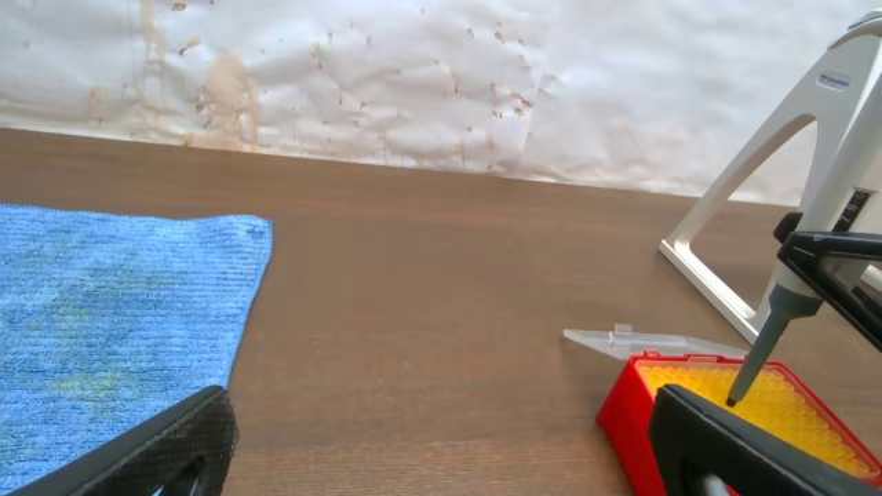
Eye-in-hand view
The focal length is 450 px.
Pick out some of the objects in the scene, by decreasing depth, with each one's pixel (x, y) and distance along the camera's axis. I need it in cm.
white pipette stand: [834, 93]; 35.9 cm
blue cloth: [108, 323]; 30.4 cm
red pipette tip box: [777, 403]; 27.9 cm
gray pipette: [786, 305]; 22.5 cm

